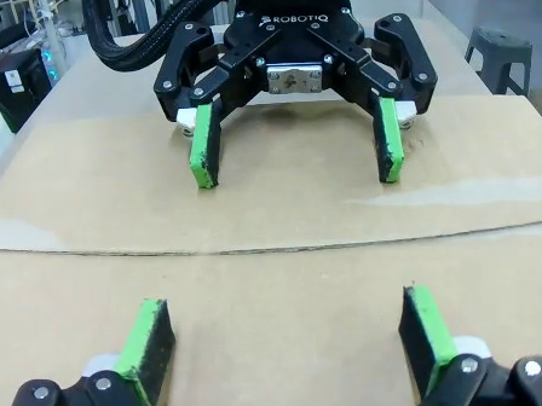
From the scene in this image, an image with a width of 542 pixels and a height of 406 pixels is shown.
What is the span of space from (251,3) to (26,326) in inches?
7.91

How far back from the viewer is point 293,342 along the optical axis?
150mm

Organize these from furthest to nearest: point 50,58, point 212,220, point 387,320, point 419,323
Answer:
point 50,58 → point 212,220 → point 387,320 → point 419,323

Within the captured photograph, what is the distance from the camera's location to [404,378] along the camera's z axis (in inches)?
5.31

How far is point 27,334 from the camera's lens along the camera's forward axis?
0.154 metres

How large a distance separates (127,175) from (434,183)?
158 millimetres

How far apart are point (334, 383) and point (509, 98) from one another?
0.736ft

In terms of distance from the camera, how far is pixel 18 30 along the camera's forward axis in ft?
7.333

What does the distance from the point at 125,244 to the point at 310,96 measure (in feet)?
0.492

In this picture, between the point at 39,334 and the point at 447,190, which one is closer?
the point at 39,334

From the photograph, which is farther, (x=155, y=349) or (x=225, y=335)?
(x=225, y=335)

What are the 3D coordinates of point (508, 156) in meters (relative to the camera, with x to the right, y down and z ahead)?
(0.130, -0.024, 0.215)

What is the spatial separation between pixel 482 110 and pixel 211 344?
21.1 centimetres

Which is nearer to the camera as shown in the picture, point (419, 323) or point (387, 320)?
point (419, 323)

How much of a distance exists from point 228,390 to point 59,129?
21.0cm

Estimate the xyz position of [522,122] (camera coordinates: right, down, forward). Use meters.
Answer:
(0.155, -0.048, 0.237)

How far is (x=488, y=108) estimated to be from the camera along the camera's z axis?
24.9 centimetres

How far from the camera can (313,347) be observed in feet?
0.485

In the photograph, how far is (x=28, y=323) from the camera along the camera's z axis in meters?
0.158

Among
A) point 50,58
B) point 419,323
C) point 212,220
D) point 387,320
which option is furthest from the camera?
point 50,58

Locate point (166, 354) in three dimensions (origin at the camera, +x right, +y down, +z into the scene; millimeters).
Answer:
(-33, 49, 132)

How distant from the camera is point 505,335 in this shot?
141mm

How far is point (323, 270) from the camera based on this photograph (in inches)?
6.79
